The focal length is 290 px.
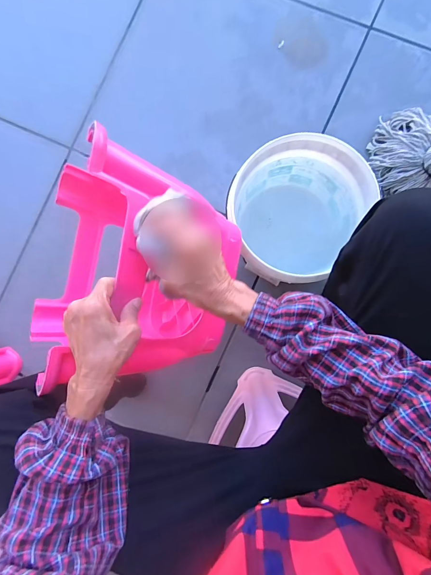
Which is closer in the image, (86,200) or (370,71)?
(86,200)

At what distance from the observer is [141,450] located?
0.39 metres

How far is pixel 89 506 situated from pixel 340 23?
1.05 m

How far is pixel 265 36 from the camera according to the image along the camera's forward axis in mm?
728

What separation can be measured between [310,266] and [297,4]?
2.127ft

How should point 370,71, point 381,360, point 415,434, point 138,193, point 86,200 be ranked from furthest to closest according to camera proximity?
point 370,71
point 86,200
point 138,193
point 381,360
point 415,434

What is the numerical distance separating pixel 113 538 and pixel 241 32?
101.2cm

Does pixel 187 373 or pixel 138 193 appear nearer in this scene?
pixel 138 193

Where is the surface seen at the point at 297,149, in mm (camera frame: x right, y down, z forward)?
(154, -259, 552)

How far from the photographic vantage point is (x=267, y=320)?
1.018 ft

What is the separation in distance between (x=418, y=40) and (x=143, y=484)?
110.0cm

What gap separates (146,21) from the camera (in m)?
0.74

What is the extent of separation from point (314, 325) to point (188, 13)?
87.7 cm

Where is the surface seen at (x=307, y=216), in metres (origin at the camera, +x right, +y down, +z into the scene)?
(0.220, -0.170, 0.704)

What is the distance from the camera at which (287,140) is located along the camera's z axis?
52.3 cm

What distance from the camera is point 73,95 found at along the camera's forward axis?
33.17 inches

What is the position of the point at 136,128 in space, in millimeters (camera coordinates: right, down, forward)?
(-200, -402, 744)

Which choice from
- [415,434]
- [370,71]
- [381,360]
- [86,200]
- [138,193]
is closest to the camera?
[415,434]

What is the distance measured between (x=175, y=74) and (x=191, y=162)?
22.9cm

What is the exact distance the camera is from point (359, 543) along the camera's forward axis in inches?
10.01

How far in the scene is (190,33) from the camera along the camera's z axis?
74.3 cm

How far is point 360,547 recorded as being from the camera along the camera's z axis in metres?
0.25

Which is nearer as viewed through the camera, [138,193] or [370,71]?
[138,193]
